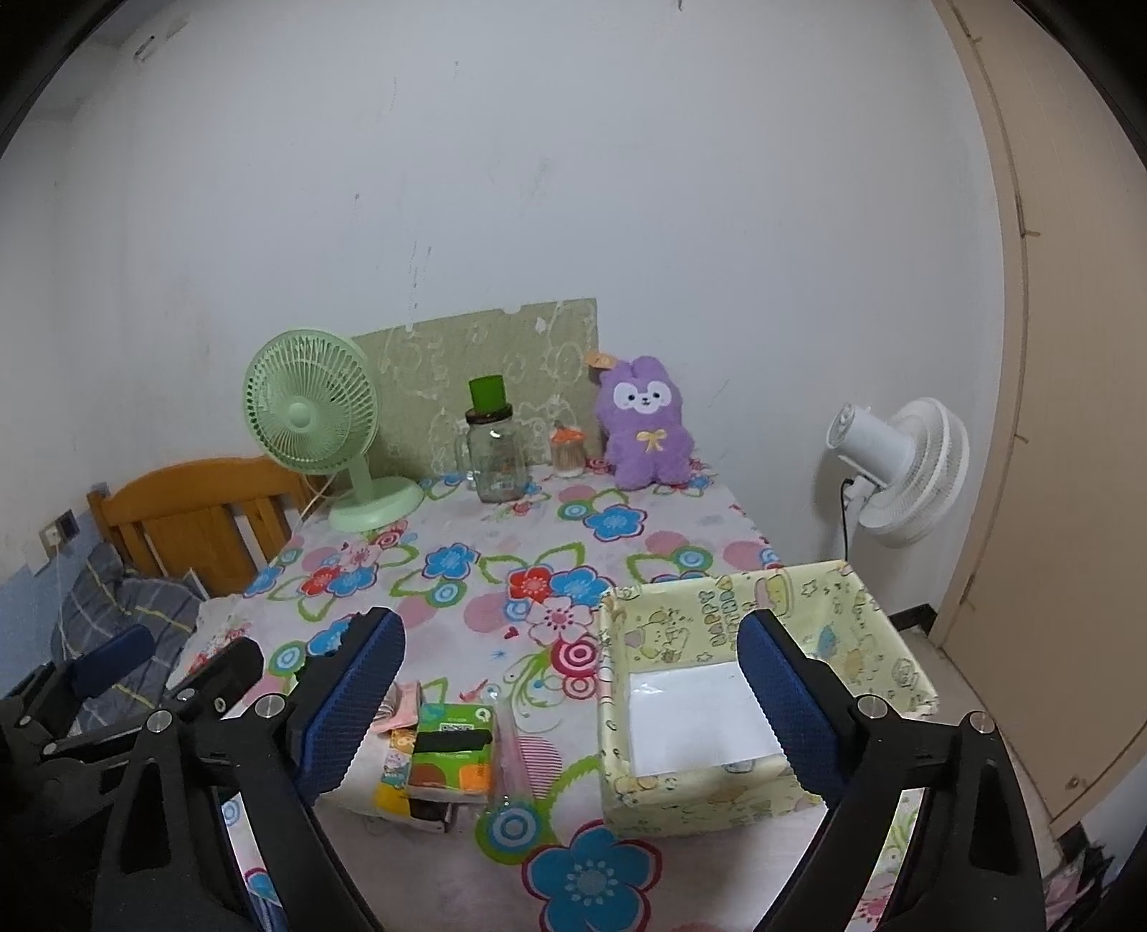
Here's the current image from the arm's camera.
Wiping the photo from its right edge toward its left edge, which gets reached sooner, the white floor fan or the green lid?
the white floor fan
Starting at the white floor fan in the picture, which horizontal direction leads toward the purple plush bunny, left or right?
left
